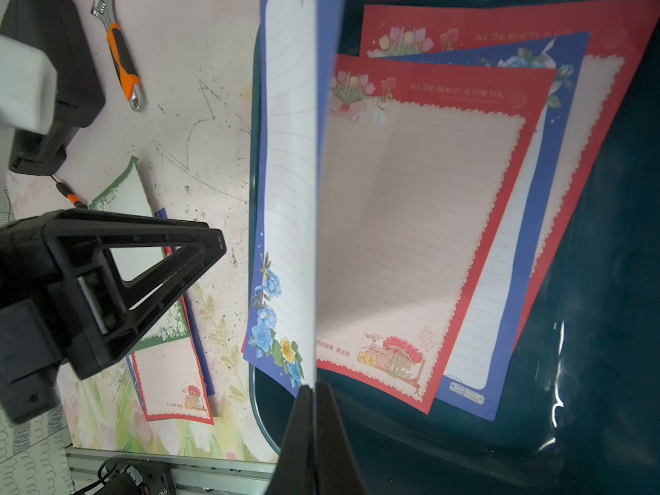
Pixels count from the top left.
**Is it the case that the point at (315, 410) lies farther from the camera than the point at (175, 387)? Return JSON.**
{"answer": false}

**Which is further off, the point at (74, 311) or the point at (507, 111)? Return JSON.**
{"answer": "point at (507, 111)"}

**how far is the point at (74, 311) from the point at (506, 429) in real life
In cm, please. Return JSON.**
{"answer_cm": 28.6}

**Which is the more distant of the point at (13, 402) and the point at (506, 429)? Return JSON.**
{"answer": "point at (506, 429)"}

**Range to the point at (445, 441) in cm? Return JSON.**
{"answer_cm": 24.2}

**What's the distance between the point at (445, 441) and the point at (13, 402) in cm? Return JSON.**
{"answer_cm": 27.7}

